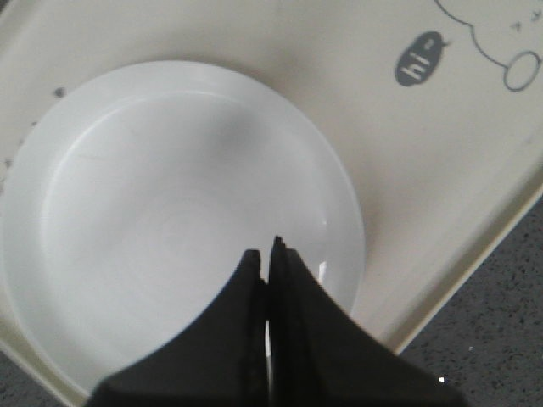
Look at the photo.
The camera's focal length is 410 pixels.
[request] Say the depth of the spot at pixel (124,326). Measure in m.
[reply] 0.227m
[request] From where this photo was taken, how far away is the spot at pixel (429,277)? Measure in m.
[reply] 0.218m
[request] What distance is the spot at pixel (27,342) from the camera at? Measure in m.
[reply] 0.232m
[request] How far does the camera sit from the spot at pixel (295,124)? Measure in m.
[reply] 0.203m
